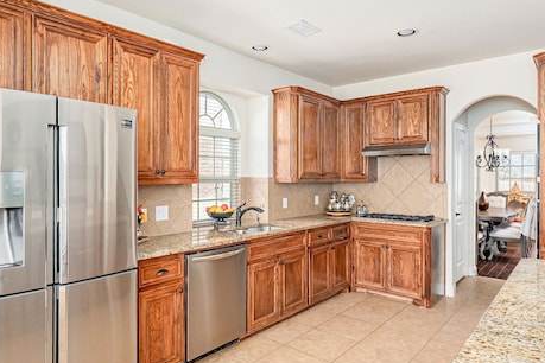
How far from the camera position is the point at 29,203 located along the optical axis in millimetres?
1904

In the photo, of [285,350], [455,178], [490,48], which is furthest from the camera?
[455,178]

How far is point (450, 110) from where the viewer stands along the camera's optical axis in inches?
178

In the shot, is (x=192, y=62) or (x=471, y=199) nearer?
(x=192, y=62)

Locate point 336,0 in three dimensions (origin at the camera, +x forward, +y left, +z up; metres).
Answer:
(2.89, -0.47, 1.31)

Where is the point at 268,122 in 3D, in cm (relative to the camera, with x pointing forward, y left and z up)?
(445, 4, 65)

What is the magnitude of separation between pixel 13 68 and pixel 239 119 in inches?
96.6

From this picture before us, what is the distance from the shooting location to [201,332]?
2901mm

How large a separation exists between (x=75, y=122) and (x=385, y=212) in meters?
4.00

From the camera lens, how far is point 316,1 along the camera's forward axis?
9.55ft

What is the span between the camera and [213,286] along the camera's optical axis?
9.79 feet

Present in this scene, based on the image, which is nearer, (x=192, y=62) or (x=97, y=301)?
(x=97, y=301)

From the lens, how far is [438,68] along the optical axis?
181 inches

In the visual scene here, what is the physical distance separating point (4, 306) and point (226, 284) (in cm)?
155

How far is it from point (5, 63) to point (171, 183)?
4.18ft

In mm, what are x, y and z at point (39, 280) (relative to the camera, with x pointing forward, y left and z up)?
(1938, 1142, -489)

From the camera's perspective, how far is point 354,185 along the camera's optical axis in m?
5.40

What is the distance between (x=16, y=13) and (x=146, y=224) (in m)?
1.68

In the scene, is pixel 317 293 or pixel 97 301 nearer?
pixel 97 301

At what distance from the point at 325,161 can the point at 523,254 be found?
131 inches

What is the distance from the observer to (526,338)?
116 cm

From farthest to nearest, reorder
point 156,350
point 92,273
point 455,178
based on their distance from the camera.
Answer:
point 455,178 > point 156,350 > point 92,273

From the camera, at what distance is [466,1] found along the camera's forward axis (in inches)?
113
